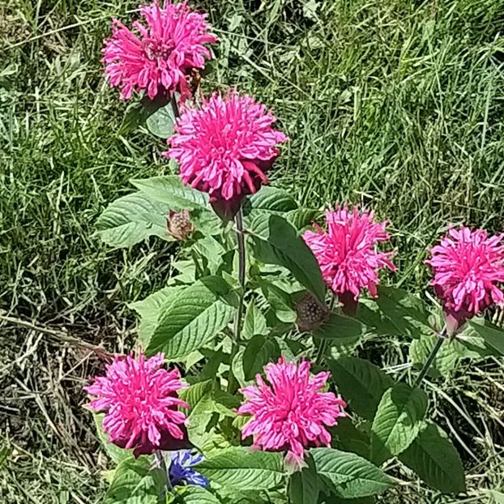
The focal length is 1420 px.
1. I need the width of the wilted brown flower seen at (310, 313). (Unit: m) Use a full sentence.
The true width of the wilted brown flower seen at (310, 313) is 0.021 m.
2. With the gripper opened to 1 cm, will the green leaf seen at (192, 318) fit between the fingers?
No
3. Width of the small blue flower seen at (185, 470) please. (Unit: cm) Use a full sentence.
Edge to edge, the small blue flower seen at (185, 470) spans 2.8 cm.
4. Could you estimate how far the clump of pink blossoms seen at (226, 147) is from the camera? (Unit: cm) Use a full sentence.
In camera coordinates, the clump of pink blossoms seen at (226, 147) has a depth of 69.2 cm.
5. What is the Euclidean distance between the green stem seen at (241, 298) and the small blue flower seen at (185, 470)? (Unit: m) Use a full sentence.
The small blue flower seen at (185, 470) lies at a distance from the green stem seen at (241, 298) of about 0.130 m.
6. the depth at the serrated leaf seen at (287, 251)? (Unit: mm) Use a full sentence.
In camera coordinates, the serrated leaf seen at (287, 251) has a depth of 707 mm.
